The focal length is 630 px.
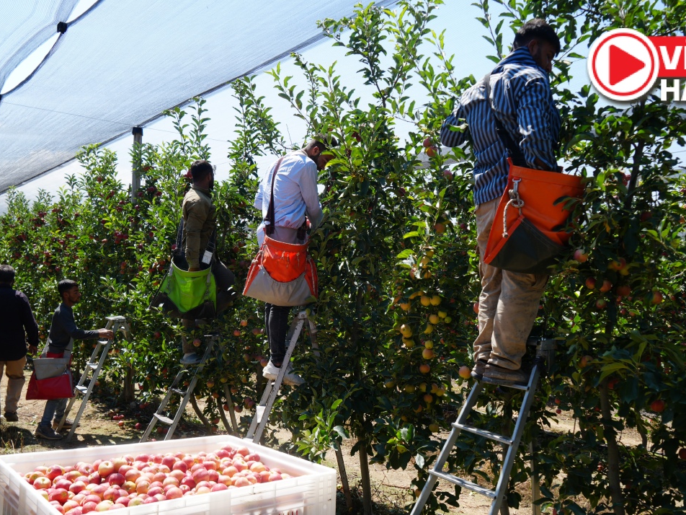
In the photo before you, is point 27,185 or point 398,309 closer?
point 398,309

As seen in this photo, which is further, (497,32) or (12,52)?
(12,52)

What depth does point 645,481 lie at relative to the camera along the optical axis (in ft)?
8.82

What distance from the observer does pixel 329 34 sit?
4.23 meters

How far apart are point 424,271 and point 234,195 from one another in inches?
94.3

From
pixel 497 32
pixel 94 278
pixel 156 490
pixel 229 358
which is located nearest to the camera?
pixel 156 490

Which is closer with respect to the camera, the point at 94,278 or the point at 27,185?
the point at 94,278

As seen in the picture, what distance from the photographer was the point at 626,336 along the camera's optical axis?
2.70 m

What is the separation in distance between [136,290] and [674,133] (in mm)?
5081

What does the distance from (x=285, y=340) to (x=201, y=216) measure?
1320 millimetres

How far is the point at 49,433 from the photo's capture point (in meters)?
6.43

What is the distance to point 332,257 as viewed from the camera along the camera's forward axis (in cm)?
407

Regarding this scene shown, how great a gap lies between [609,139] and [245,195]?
10.8ft

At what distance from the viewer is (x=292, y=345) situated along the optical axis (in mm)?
4066

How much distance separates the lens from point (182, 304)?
4966 mm

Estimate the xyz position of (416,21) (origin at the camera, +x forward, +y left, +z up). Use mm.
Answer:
(3802, -444, 1431)

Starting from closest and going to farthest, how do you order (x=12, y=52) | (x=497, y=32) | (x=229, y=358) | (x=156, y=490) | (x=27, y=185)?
1. (x=156, y=490)
2. (x=497, y=32)
3. (x=229, y=358)
4. (x=12, y=52)
5. (x=27, y=185)

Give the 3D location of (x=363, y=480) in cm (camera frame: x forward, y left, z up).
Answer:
(419, -14, -148)

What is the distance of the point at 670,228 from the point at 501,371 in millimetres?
950

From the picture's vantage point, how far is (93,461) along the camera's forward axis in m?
2.99

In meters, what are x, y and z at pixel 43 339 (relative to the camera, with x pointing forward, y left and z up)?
(10.11, 4.80, -1.31)

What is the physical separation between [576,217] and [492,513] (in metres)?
1.30

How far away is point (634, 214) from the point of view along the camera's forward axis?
2.52 meters
